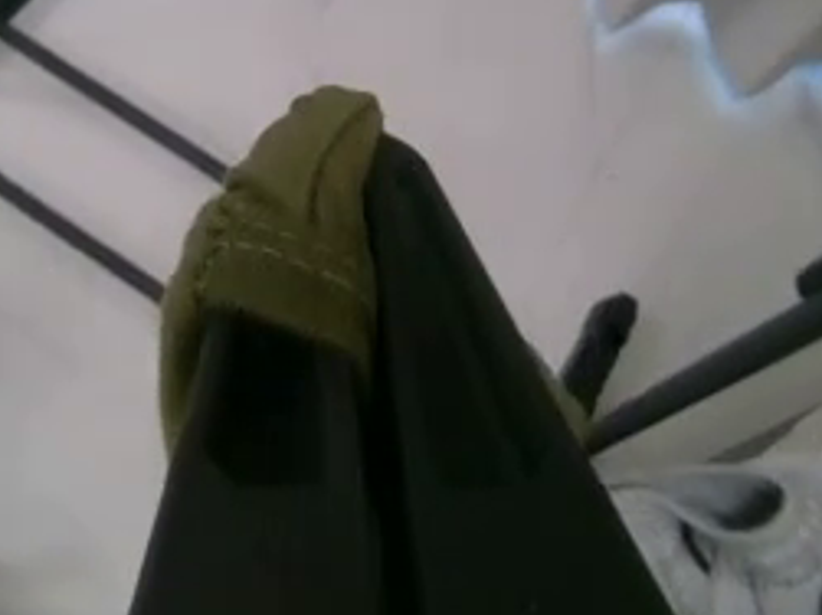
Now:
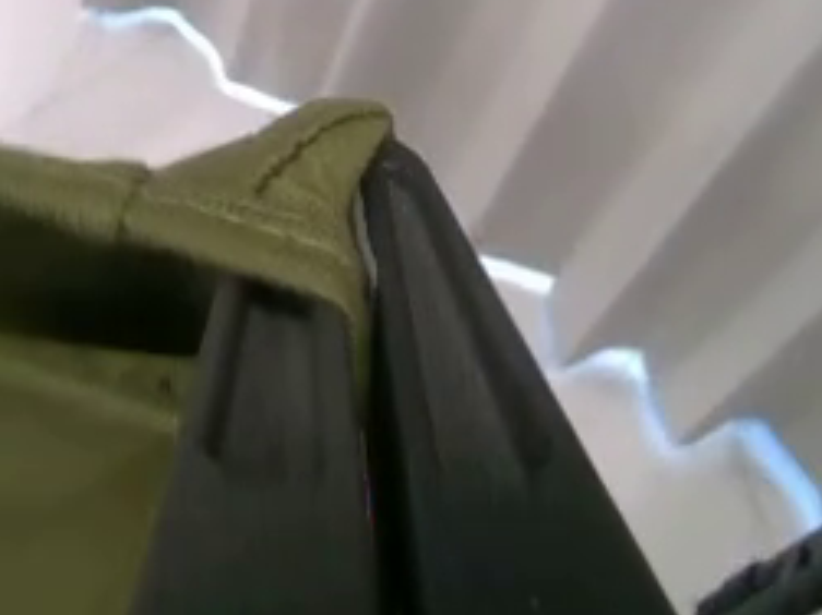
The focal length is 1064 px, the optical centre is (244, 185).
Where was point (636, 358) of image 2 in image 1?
[694, 11]
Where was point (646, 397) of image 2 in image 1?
[706, 52]
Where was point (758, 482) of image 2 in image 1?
out of view
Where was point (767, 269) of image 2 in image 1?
out of view
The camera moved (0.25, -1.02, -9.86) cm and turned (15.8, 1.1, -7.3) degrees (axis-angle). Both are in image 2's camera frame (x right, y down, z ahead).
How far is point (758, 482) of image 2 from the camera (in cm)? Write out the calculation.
Same point in image 1: out of view, so can't triangulate
Depth by eye ≈ 131.6 cm
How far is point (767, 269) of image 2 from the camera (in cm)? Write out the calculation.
Same point in image 1: out of view, so can't triangulate
Depth by eye ≈ 115.9 cm
